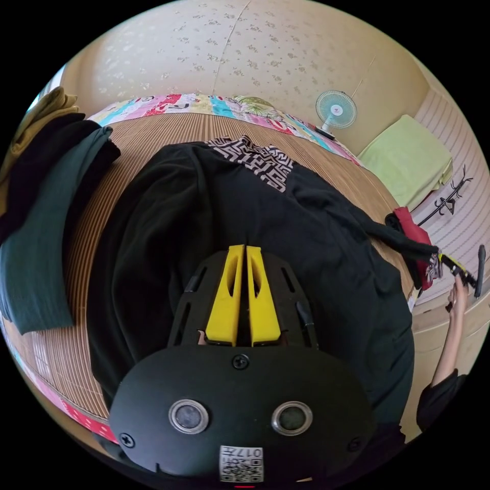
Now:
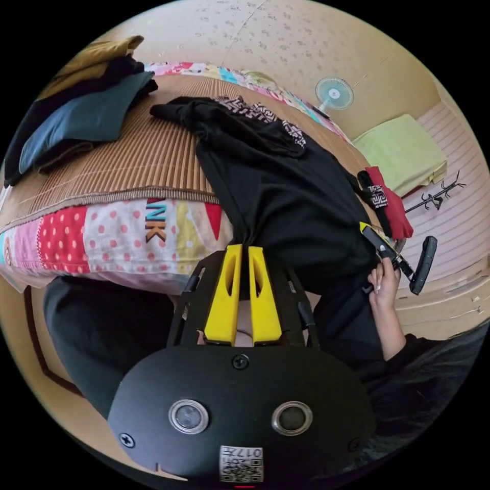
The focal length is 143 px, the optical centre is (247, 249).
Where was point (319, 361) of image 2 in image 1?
on the gripper
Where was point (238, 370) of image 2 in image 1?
on the gripper
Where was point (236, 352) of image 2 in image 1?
on the gripper
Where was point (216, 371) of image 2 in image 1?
on the gripper
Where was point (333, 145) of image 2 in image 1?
[355, 182]
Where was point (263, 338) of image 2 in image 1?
on the gripper
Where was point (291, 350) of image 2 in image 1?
on the gripper
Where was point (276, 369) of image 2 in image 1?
on the gripper
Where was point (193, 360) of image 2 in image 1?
on the gripper
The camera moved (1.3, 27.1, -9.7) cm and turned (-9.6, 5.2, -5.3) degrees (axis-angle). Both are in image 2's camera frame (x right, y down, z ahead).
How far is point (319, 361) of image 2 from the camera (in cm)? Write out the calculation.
In image 1: it moves with the camera, so can't triangulate
Estimated depth ~ 4.3 cm
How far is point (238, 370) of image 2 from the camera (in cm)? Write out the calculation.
In image 1: it moves with the camera, so can't triangulate
Estimated depth ~ 4.2 cm
